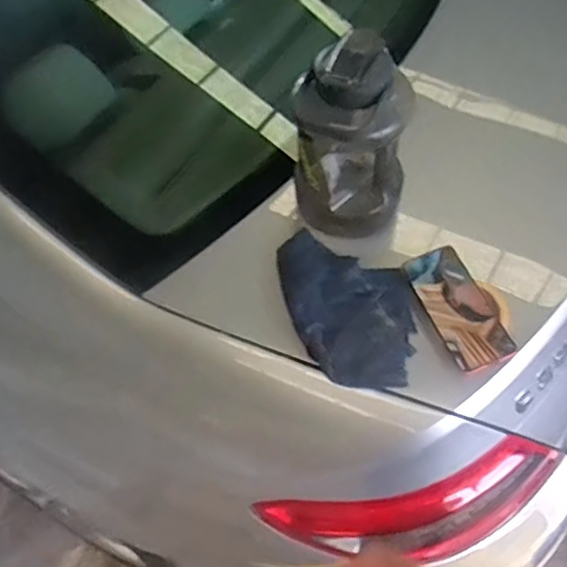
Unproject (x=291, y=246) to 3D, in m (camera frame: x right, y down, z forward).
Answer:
(0.011, -0.047, 0.760)

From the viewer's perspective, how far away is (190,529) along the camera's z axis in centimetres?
97.4

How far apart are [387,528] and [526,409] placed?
0.253 metres

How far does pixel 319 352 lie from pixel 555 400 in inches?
13.48

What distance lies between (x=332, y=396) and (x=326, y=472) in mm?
111

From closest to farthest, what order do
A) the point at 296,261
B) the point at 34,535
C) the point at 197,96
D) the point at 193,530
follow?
the point at 296,261, the point at 193,530, the point at 34,535, the point at 197,96

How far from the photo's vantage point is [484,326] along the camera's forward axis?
697mm

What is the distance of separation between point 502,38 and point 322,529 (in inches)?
48.77

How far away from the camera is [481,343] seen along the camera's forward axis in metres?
0.693

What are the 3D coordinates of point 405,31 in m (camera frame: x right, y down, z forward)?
(0.260, -0.536, 1.270)

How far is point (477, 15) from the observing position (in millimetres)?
1463

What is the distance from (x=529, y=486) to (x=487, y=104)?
1275 millimetres

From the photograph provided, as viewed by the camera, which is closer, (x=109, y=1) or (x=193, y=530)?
(x=193, y=530)

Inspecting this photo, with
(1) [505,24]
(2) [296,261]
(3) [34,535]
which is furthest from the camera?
(3) [34,535]

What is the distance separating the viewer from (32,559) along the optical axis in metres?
1.586

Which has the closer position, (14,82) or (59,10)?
(14,82)

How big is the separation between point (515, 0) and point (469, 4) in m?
0.205

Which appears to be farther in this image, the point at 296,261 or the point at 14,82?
the point at 14,82

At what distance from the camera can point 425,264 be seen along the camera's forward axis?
74.3cm

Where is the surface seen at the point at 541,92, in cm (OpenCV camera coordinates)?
(65.0, -48.2, 151.0)

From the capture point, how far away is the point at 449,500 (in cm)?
83.6

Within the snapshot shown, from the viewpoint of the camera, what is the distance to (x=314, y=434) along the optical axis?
0.773 meters

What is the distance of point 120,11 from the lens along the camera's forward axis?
1.945 meters
